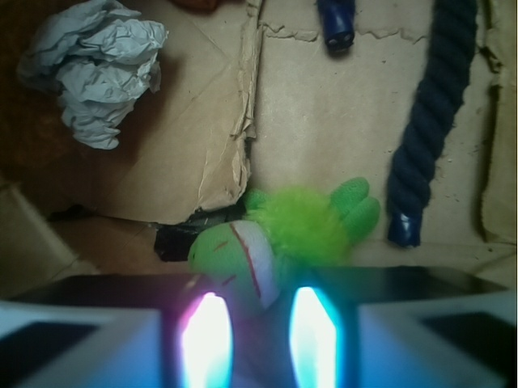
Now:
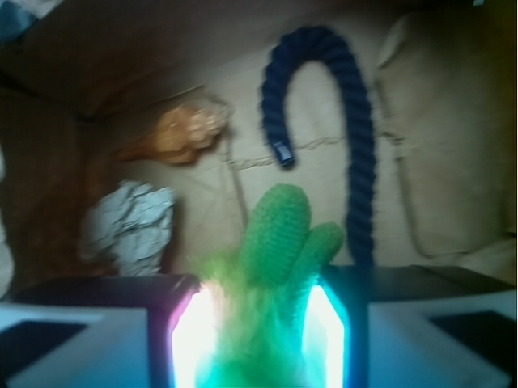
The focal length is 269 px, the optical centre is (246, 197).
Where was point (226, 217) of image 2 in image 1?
[231, 96]
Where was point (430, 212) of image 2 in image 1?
[508, 175]
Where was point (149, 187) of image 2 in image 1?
[137, 13]
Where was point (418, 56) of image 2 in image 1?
out of view
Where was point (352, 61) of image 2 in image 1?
out of view
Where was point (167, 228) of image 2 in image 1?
[146, 80]
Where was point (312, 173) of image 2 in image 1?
[369, 71]
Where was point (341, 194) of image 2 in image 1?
[398, 112]
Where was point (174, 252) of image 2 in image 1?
[149, 124]
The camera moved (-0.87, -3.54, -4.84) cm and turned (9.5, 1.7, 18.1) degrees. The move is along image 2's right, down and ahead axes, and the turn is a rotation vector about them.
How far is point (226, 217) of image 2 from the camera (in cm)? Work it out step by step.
Match in image 1: (231, 96)
Lens distortion: small
Corrected for the turn = (231, 96) rotated by (-9.5, -1.7, -18.1) degrees = (201, 154)
Parallax in y = 154 − 217 = -63 px
Pixels from centre = 154 − 197 = -43 px
Depth = (focal length × move down − pixels from centre × move ahead) / parallax = (269 × (-3.54) − (-43) × (-4.84)) / (-63) = (-952.26 − 208.12) / (-63) = -1160.38 / (-63) = 18.4 cm
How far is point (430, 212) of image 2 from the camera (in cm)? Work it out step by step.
Match in image 1: (508, 175)
Lens distortion: too large to triangulate
Depth by eye ≈ 15.9 cm
